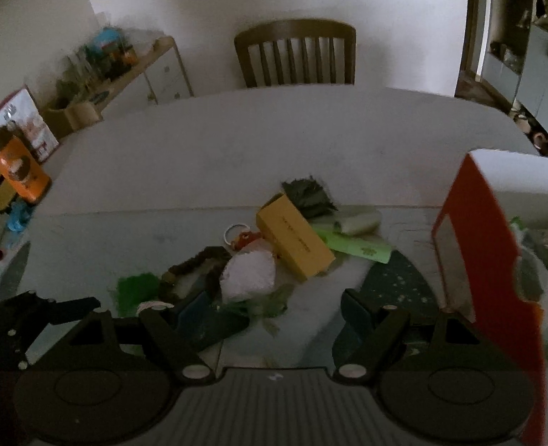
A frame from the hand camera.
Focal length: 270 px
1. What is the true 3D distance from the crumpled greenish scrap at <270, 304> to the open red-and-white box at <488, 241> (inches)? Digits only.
7.0
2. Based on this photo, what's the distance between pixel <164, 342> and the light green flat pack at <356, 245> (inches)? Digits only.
7.5
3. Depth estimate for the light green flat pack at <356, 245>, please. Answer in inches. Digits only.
8.9
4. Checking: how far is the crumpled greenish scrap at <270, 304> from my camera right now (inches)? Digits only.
8.7
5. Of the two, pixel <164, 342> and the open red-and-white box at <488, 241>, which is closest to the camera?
pixel <164, 342>
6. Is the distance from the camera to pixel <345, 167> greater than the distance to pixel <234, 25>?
No
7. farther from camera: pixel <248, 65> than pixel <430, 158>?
Yes
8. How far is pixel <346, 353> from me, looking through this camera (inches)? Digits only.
7.3
